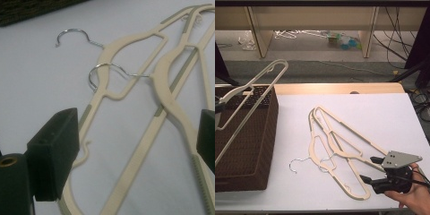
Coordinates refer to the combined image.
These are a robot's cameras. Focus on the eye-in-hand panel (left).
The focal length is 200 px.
So how far away from us is the tabletop at [20, 81] in this picture?
=> Approximately 10.3 in
From the camera's point of view, is pixel [190, 175] or pixel [24, 82] farther away?
=> Pixel [24, 82]
closer one? pixel [87, 118] / pixel [139, 59]
=> Pixel [87, 118]
Compute the depth of pixel [39, 82] in camera coordinates.
=> Approximately 10.2 in
please estimate depth for pixel [56, 43]
=> Approximately 12.0 in
